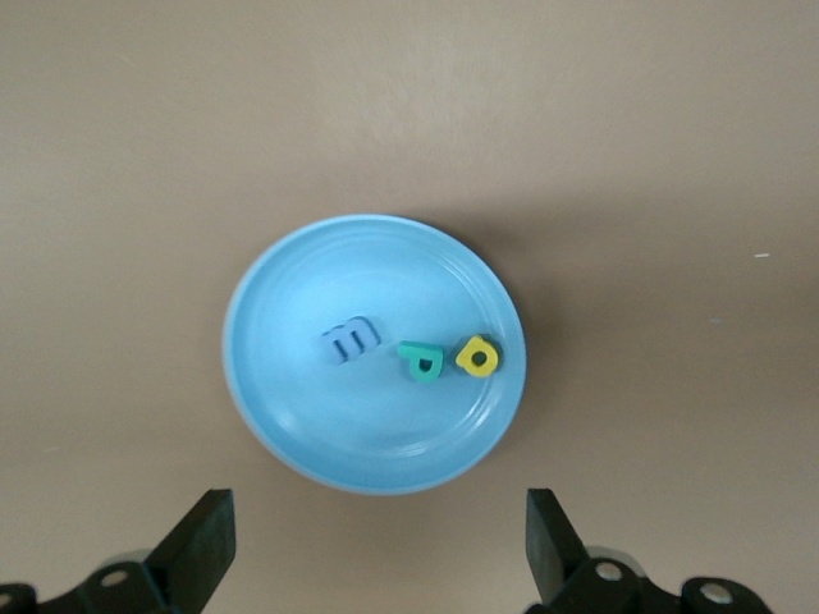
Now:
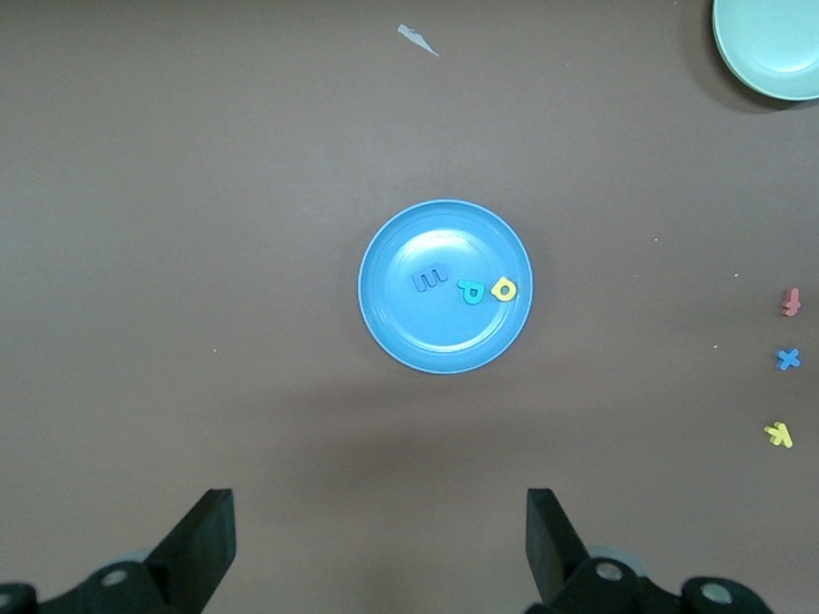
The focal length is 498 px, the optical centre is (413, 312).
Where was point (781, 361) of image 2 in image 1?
out of view
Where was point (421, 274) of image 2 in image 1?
[336, 336]
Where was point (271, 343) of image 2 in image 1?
[127, 442]
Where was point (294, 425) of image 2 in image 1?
hidden
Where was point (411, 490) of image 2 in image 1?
out of view
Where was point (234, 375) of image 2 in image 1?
[85, 485]
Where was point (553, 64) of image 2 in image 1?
out of view
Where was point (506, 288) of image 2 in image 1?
[481, 355]
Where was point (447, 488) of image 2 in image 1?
out of view
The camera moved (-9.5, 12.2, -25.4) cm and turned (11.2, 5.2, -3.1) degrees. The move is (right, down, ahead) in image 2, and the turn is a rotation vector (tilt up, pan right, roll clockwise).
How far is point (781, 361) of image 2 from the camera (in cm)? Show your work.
Match in image 1: out of view, so can't triangulate
Depth ≈ 59.8 cm
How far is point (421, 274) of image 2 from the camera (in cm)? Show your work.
Match in image 1: (336, 336)
Lens distortion: small
Without the rotation = (336, 336) rotated by (-11.2, -5.2, 3.1) degrees = (282, 431)
Disparity in y = 431 - 274 = 157 px
Pixels from centre = 431 - 312 = 119 px
Depth = (focal length * move down - pixels from centre * move ahead) / disparity = (498 * 12.2 - 119 * (-25.4)) / 157 = (6075.6 - (-3022.6)) / 157 = 9098.2 / 157 = 58.0 cm
